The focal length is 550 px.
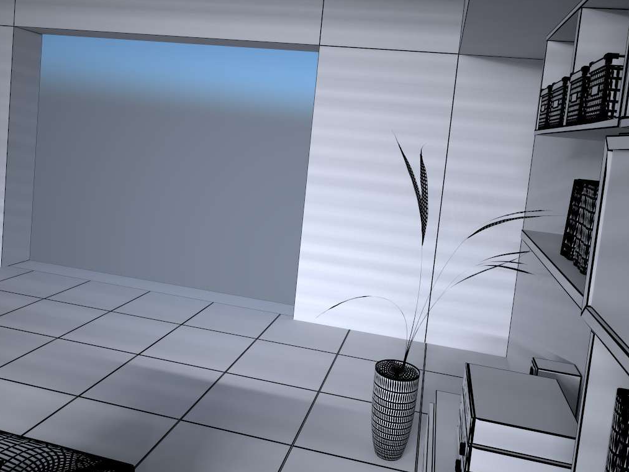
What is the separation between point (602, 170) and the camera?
1.17 meters

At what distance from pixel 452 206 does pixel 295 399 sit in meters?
1.85

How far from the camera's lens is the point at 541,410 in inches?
72.3

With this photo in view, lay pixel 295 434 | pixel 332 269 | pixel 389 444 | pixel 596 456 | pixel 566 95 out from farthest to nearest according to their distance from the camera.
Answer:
pixel 332 269 → pixel 295 434 → pixel 389 444 → pixel 566 95 → pixel 596 456

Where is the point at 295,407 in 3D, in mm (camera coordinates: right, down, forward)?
(-108, 953, 3201)

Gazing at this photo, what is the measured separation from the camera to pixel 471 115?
400 cm

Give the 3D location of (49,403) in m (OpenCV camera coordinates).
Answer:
(-1.39, 0.87, 2.98)

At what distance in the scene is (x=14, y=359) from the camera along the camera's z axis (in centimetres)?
342

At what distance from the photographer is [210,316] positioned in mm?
4465

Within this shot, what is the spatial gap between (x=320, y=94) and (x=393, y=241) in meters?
1.29

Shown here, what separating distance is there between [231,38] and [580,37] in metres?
3.22

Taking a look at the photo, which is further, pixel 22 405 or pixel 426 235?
pixel 426 235

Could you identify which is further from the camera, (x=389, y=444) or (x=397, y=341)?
(x=397, y=341)

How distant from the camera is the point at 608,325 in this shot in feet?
3.55

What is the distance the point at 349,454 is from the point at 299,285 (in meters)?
1.87

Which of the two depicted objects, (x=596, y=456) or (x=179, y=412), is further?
(x=179, y=412)

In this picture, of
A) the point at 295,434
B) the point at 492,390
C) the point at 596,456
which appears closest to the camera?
the point at 596,456

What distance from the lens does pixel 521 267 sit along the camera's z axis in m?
3.98

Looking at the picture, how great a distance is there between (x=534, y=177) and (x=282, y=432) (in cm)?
237

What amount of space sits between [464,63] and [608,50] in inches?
95.5

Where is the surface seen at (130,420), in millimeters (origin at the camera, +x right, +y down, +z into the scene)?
(-934, 928, 2903)

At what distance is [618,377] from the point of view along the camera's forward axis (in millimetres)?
1238

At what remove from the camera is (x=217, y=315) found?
4510 mm
